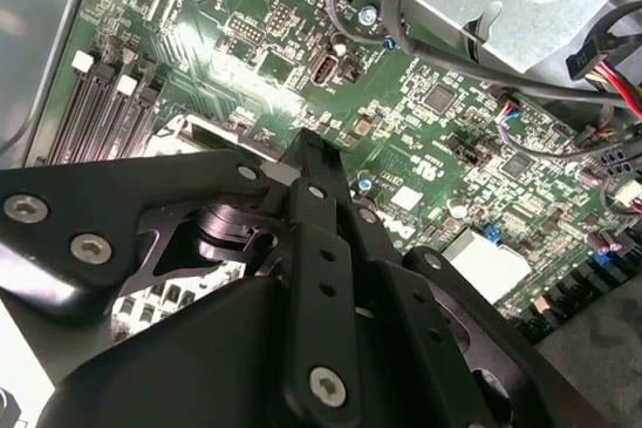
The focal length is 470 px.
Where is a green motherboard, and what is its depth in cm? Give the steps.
Pixel: (251, 58)
Edges: (76, 15), (573, 172)
Apparent span = √((573 - 76)² + (172 - 15)²) = 521 px
Physical span ≈ 25.5 cm
Depth = focal length × physical span / apparent span = 470 × 25.5 / 521 = 23.0 cm
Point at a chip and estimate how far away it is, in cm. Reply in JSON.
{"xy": [441, 97], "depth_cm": 22.0}
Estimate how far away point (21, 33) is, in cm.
16.8
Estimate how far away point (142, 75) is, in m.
0.215
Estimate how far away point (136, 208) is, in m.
0.087
